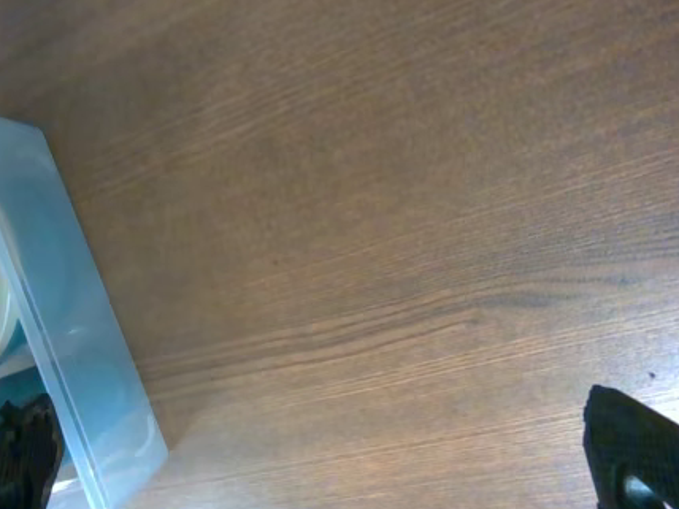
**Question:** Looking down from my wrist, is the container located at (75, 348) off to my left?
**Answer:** yes

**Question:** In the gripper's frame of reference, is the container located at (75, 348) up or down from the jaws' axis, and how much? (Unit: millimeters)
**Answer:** 148 down

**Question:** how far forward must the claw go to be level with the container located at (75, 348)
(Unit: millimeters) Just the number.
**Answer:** 216

